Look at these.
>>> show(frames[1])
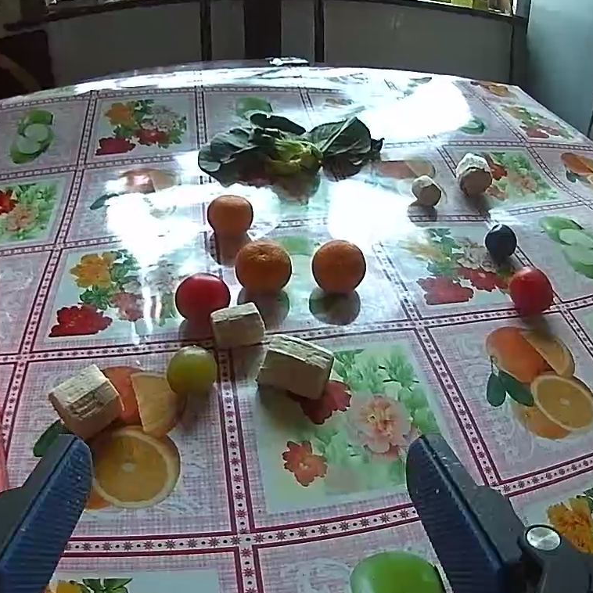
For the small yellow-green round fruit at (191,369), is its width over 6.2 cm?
No
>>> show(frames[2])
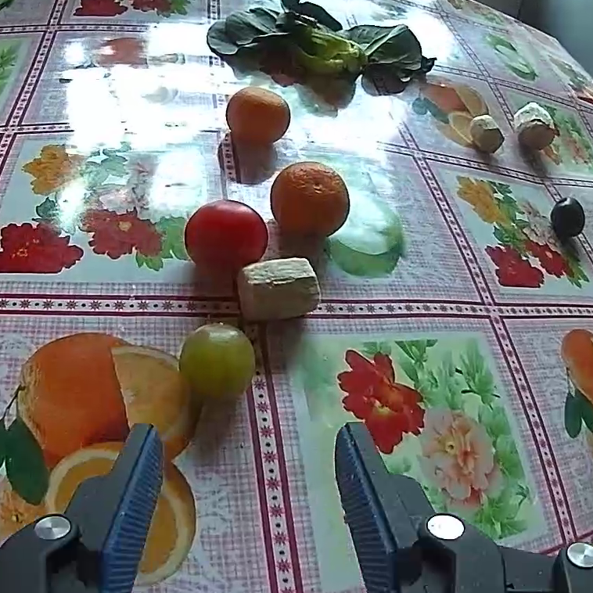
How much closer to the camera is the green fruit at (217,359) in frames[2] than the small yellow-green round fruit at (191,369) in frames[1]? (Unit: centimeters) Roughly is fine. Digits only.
9
